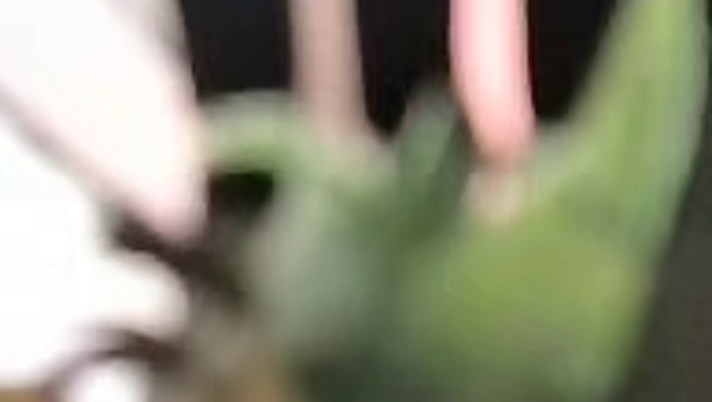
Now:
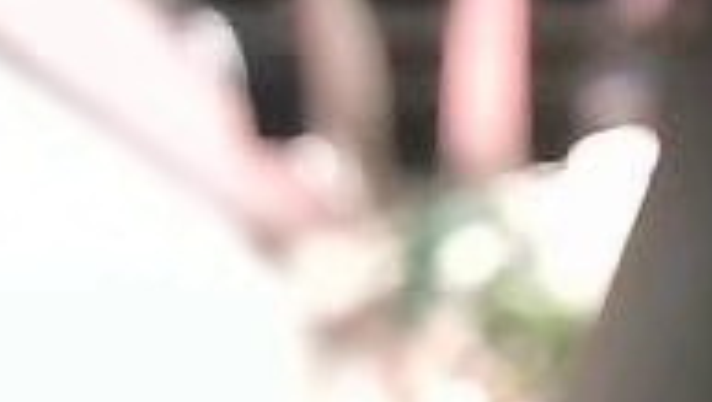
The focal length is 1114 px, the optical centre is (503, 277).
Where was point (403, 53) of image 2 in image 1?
moved
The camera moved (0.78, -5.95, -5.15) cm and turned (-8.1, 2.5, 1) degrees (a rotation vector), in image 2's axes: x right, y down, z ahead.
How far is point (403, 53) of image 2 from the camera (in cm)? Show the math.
Same point in image 1: it moved, so can't triangulate
Depth by eye: about 12.3 cm
